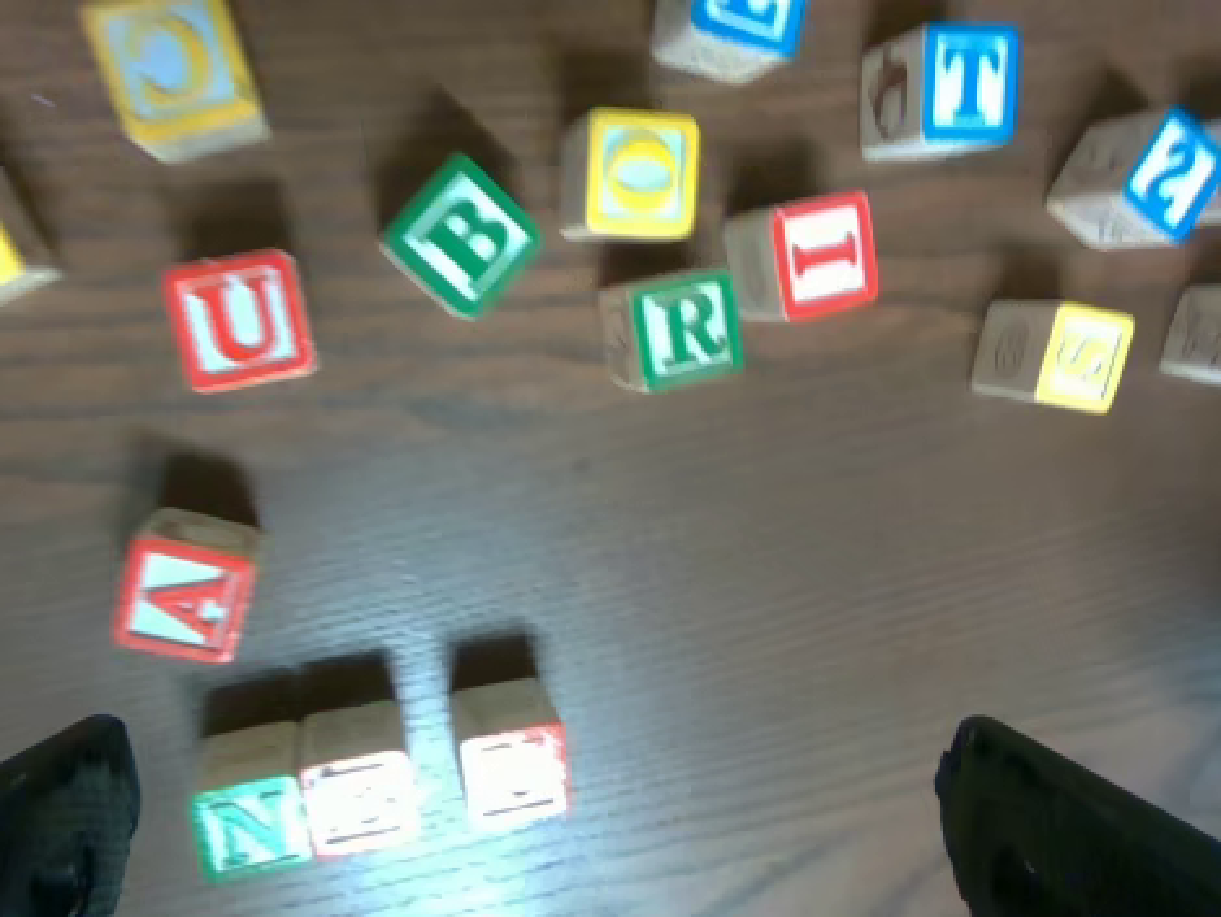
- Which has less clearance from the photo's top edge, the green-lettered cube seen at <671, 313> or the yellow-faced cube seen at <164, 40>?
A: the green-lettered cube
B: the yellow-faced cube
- B
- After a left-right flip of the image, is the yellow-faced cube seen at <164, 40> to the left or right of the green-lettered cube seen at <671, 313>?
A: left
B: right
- B
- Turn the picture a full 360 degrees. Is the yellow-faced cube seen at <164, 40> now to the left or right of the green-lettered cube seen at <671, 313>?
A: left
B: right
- A
